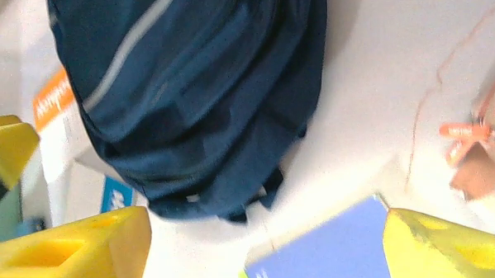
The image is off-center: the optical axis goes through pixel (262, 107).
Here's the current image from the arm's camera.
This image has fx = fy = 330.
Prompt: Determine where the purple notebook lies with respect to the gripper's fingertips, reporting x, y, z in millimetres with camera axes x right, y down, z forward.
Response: (51, 91, 155)

